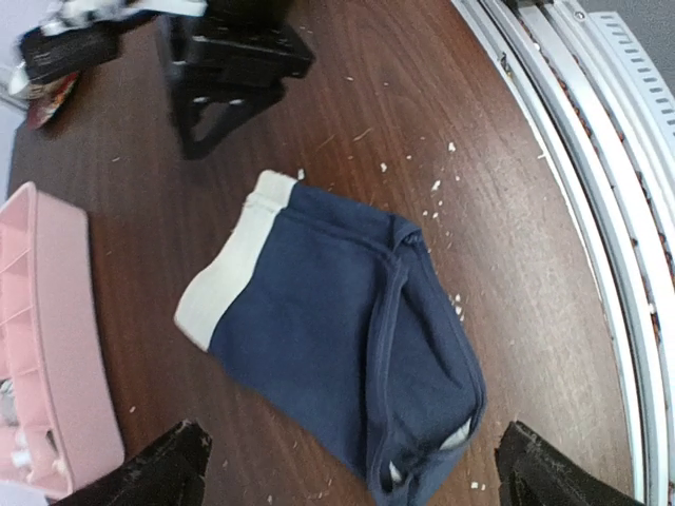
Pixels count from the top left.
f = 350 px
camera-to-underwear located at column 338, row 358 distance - 23 cm.
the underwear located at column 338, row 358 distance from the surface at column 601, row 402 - 19 cm.
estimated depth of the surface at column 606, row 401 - 20 cm.
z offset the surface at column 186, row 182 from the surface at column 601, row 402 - 10 cm.
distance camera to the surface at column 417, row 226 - 24 cm.
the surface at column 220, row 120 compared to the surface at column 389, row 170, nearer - The surface at column 220, row 120.
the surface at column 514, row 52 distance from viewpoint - 24 cm.
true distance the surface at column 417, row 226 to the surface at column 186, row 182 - 21 cm.
